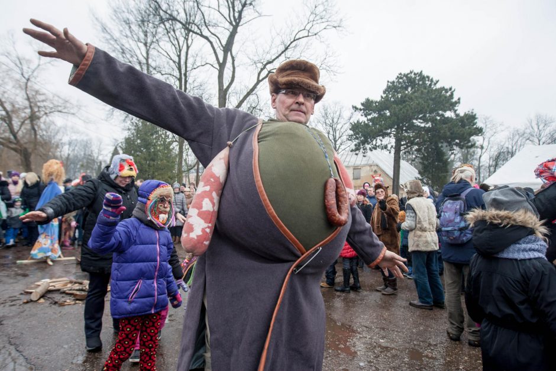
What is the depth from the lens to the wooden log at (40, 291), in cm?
484.8
